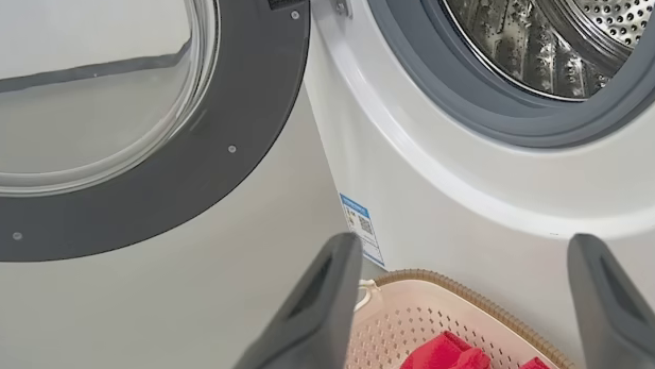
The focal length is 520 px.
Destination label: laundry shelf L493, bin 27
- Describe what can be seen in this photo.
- A white front-loading washing machine stands with its round door swung open, showing part of the metal drum. Below it is a pale perforated basket with red fabric inside. Two dark gripper fingers reach in from the bottom of the view.
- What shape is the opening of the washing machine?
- Round
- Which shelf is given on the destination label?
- Shelf L493
- For this image, determine the depth of the open door at (245, 48). (in m)
- 0.537 meters
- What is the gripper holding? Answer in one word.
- Nothing
